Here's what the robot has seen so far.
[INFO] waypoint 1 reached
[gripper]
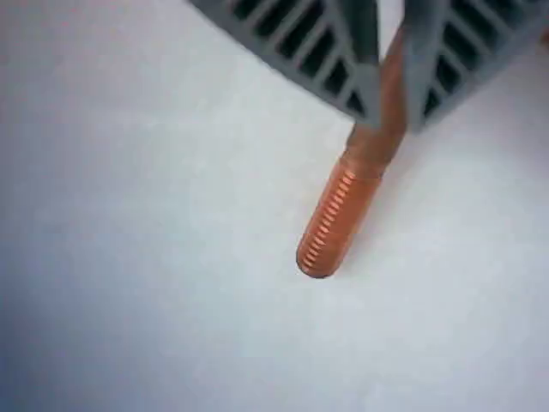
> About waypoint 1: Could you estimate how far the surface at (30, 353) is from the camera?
14.0 cm
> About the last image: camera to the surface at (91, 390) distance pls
14.0 cm
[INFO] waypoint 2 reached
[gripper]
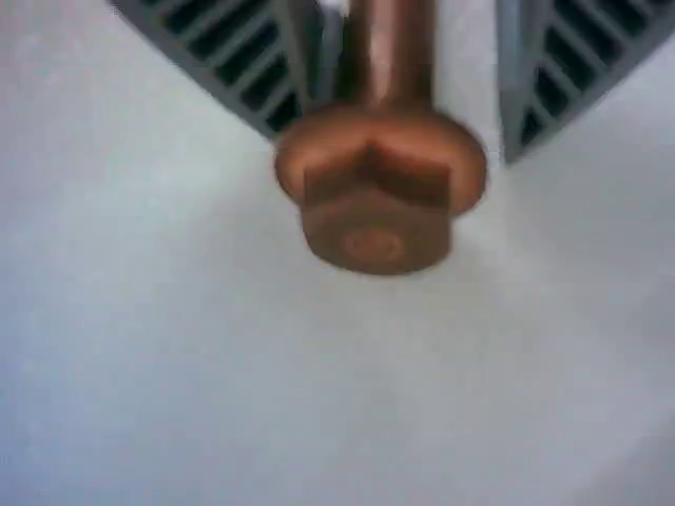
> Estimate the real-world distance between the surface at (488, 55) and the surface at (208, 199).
6.8 cm
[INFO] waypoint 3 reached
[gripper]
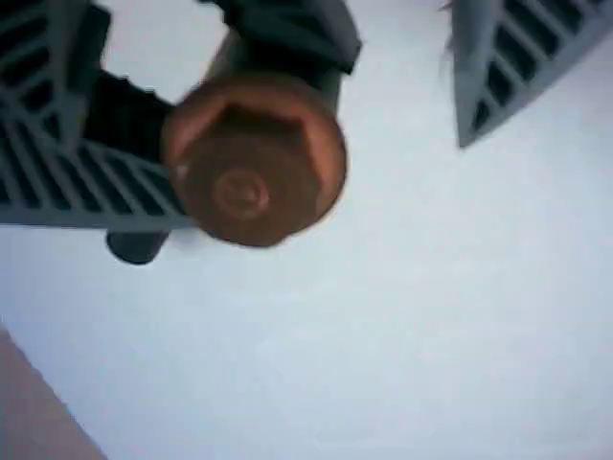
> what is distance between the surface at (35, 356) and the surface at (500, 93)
19.5 cm
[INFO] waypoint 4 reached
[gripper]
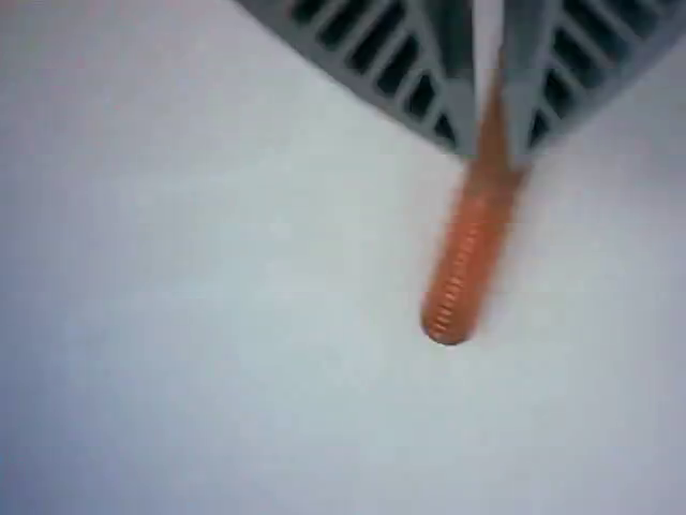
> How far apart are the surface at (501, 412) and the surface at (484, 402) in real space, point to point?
0.6 cm
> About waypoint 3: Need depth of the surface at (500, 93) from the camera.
7.8 cm
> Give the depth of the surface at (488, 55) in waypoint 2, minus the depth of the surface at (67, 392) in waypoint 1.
-4.1 cm
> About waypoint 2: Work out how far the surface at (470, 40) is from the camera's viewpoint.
9.6 cm
